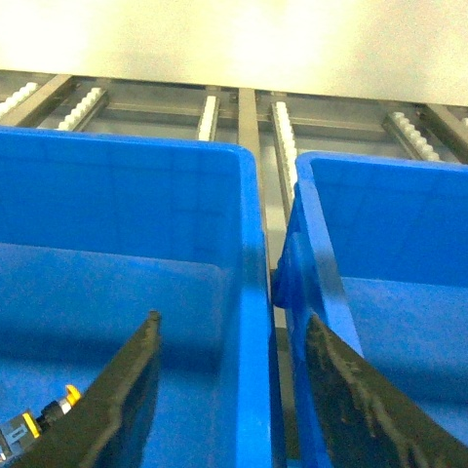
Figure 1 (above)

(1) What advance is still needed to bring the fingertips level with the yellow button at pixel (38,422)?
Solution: about 0.116 m
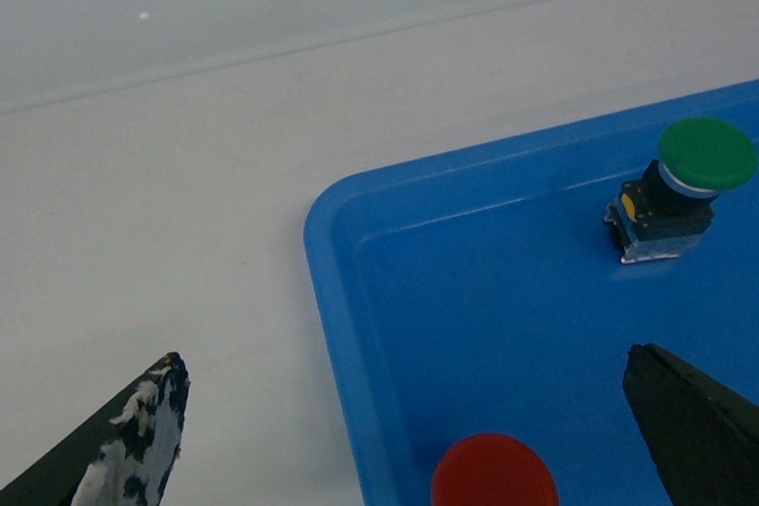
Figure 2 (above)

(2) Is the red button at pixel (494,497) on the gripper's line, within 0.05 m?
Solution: no
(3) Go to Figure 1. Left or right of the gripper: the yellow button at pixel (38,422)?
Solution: left
